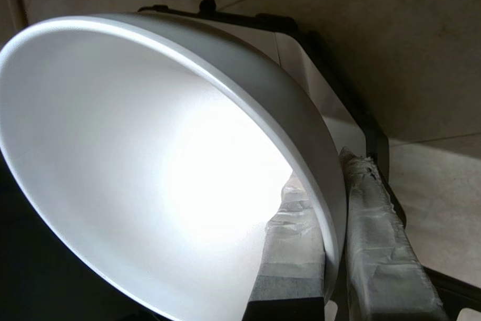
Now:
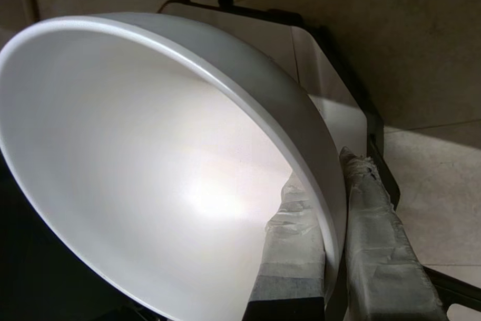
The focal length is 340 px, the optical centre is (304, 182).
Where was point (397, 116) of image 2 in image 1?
[402, 128]
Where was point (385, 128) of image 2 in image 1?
[390, 140]
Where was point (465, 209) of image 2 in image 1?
out of view
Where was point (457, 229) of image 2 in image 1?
[474, 251]
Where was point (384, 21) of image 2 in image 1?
[386, 23]
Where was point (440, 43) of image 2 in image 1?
[451, 45]
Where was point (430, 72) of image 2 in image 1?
[439, 78]
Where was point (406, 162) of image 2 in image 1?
[415, 178]
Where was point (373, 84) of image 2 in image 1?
[376, 93]
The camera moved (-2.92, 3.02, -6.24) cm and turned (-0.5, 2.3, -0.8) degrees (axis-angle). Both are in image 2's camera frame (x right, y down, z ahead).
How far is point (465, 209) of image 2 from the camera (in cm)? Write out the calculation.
Same point in image 1: out of view, so can't triangulate
Estimated depth ≈ 70.0 cm
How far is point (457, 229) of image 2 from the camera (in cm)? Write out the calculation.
Same point in image 1: (474, 251)
Lens distortion: small
Without the rotation = (474, 251) rotated by (0.5, -2.3, 0.8) degrees = (456, 249)
Disparity in y = 249 − 229 = 20 px
Pixels from centre = 249 − 182 = 67 px
Depth = (focal length × move down − pixels from centre × move ahead) / disparity = (340 × 3.02 − 67 × (-6.24)) / 20 = (1026.8 − (-418.08)) / 20 = 1444.88 / 20 = 72.2 cm
